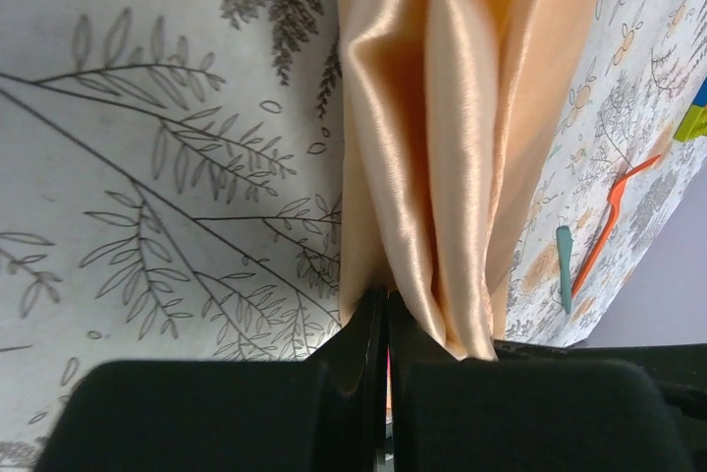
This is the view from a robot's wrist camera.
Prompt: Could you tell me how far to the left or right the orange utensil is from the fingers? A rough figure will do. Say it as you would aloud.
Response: Seventeen centimetres right.

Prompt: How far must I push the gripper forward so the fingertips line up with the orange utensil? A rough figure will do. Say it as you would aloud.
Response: Fifteen centimetres.

